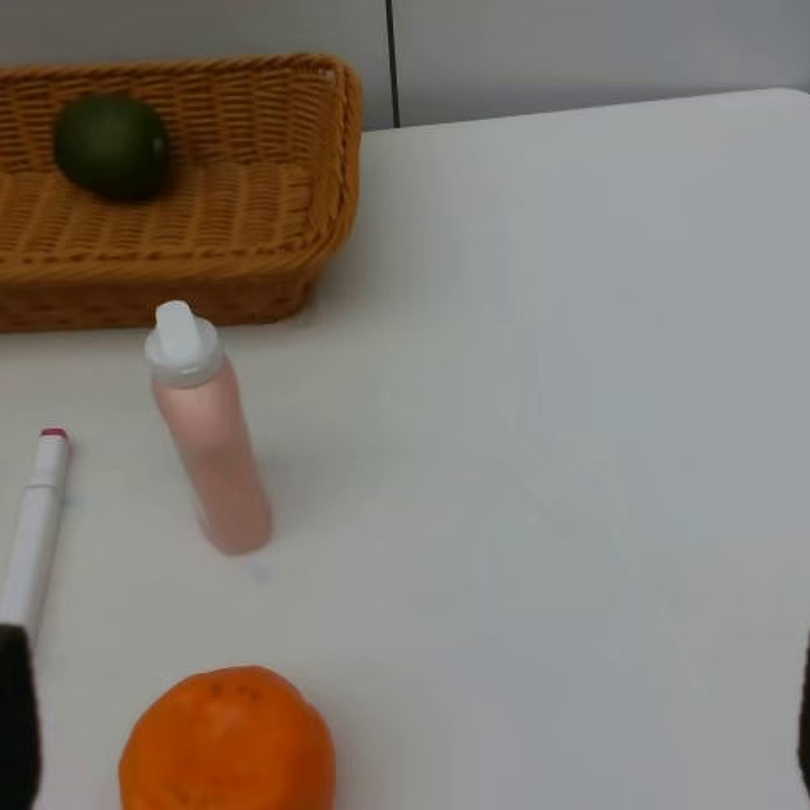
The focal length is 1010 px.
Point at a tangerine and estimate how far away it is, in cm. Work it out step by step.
Pixel: (226, 739)
Opposite edges: (129, 738), (331, 738)
Size in pixels = 331 - 129 = 202 px
True size ≈ 6.9 cm
Distance = focal length × true size / size in pixels = 1010 × 6.9 / 202 = 34.5 cm
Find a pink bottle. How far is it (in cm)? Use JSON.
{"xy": [206, 442], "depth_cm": 37.8}
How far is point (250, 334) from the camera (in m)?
0.547
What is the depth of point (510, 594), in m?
0.429
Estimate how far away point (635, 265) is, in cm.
56.5
